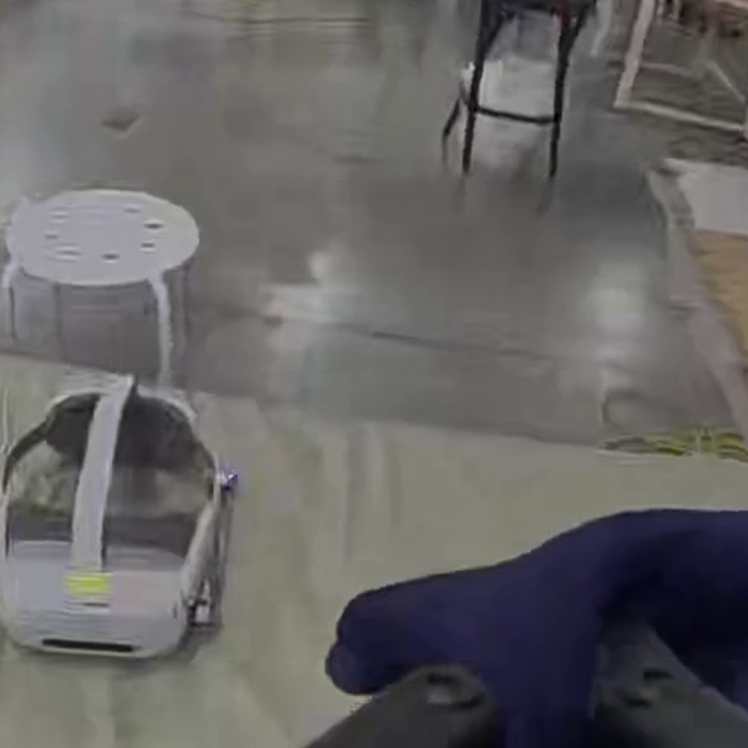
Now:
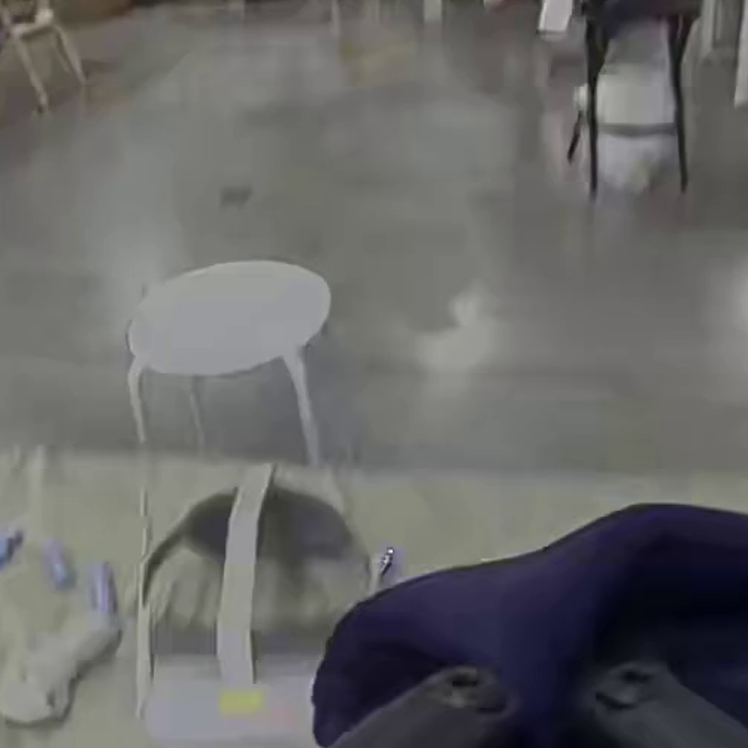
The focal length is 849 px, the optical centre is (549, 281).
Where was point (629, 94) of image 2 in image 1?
[513, 81]
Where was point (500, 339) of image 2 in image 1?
[353, 297]
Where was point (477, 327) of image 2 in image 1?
[332, 283]
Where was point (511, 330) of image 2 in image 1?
[364, 290]
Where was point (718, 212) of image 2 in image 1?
[581, 207]
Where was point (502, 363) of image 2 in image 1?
[351, 320]
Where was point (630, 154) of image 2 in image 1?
[505, 138]
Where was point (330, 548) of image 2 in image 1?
[175, 460]
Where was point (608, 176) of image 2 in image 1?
[480, 156]
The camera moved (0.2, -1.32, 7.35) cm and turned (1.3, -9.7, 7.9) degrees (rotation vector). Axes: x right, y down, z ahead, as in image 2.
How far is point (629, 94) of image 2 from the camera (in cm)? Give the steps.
Match in image 1: (513, 81)
Lens distortion: small
With the camera's turn undone = (513, 81) rotated by (-1.3, 9.7, -7.9) degrees = (631, 97)
Parallax in y = 97 - 94 = 3 px, too small to triangulate
Estimated depth: about 287.1 cm
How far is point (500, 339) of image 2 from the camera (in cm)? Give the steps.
Match in image 1: (353, 297)
Lens distortion: small
With the camera's turn undone = (353, 297) rotated by (-1.3, 9.7, -7.9) degrees = (505, 332)
Parallax in y = 332 - 339 = -7 px, too small to triangulate
Estimated depth: about 209.4 cm
